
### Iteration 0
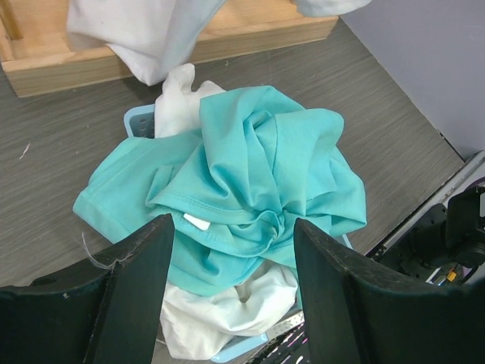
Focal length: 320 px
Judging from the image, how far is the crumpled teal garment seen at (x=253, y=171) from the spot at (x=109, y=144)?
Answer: Straight line: 25.2 centimeters.
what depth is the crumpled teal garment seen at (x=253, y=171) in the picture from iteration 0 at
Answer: Estimated at 28.2 centimeters.
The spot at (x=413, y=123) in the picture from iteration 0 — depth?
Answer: Somewhere near 64.6 centimeters.

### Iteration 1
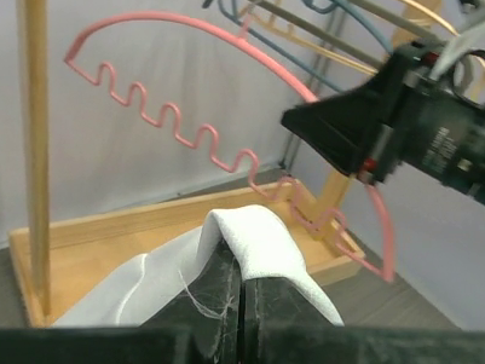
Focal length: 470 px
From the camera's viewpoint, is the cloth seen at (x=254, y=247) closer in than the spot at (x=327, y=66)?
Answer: Yes.
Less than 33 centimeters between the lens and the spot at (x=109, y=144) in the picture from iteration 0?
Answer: No.

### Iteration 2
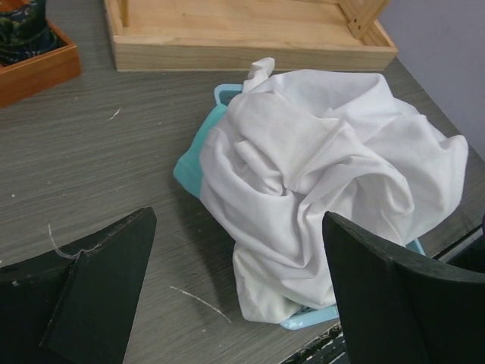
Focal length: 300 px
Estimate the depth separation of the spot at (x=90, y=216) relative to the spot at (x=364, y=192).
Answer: 9.6 centimeters farther.
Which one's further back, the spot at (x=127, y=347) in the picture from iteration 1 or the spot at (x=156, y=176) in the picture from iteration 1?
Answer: My answer is the spot at (x=156, y=176) in the picture from iteration 1.
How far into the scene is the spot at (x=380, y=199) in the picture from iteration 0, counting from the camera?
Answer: Around 54.1 centimeters.
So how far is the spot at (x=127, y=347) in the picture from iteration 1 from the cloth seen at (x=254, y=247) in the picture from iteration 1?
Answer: Close to 8.4 centimeters.
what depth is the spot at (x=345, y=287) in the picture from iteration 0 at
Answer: Maybe 8.1 centimeters.
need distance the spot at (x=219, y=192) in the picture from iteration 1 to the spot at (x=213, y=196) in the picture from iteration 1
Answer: It's about 10.9 centimeters.
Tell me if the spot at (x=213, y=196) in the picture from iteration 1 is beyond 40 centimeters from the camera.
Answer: Yes.
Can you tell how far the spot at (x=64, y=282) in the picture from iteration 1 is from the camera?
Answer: Depth: 73.1 centimeters.
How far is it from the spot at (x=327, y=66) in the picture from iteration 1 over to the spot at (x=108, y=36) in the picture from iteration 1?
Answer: Roughly 50.0 centimeters in a straight line.
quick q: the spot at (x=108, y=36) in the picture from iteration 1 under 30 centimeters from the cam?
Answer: No.
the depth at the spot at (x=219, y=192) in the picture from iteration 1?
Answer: The spot at (x=219, y=192) in the picture from iteration 1 sits about 102.2 centimeters away.
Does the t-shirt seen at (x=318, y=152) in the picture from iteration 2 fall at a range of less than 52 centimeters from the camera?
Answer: Yes.
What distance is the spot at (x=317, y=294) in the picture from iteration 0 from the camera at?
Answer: 10.5 centimeters or so.
